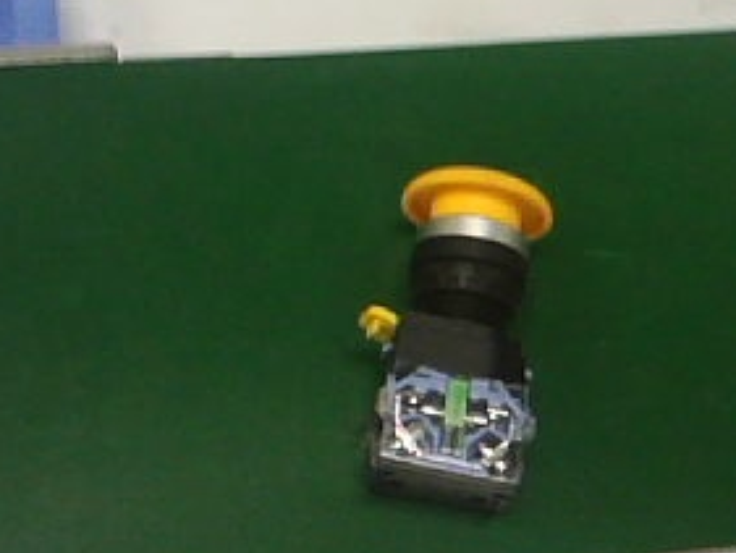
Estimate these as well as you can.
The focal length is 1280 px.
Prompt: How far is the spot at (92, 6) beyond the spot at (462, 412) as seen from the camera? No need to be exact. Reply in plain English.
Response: The gap is 13 centimeters.

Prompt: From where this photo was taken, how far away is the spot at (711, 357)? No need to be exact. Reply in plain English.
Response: About 34 centimeters from the camera.

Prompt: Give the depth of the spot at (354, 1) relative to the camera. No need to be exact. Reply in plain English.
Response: I'd say 45 centimeters.

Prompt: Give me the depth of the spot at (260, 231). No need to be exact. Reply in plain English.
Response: 34 centimeters.

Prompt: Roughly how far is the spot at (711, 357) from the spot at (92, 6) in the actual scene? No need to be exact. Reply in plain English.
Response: Approximately 24 centimeters.

